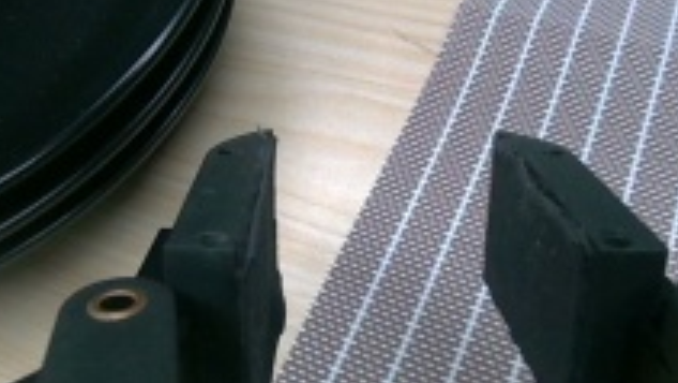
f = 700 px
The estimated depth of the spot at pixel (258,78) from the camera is 0.225 m.
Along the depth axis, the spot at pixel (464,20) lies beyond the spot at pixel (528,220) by 0.139 m.
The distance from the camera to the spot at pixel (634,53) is 0.209 m.
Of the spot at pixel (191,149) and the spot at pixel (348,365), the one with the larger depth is the spot at pixel (191,149).
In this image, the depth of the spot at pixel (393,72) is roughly 0.219 m.
